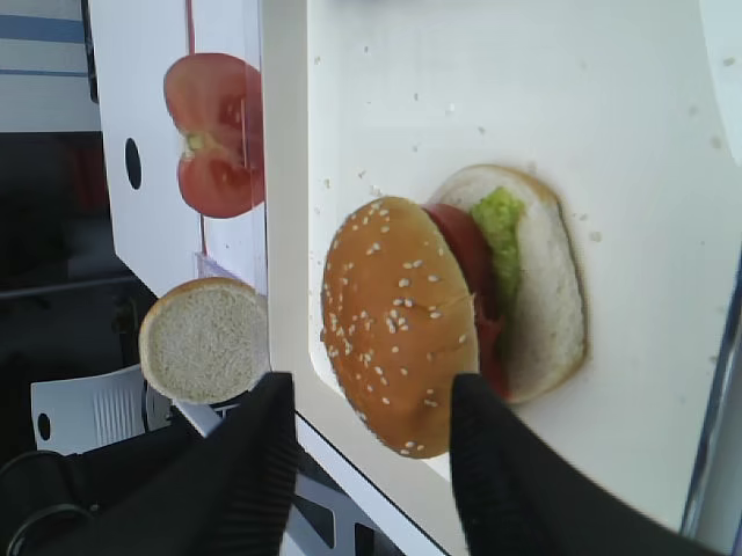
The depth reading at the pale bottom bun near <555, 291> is 18.9 cm.
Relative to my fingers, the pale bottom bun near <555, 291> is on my right.
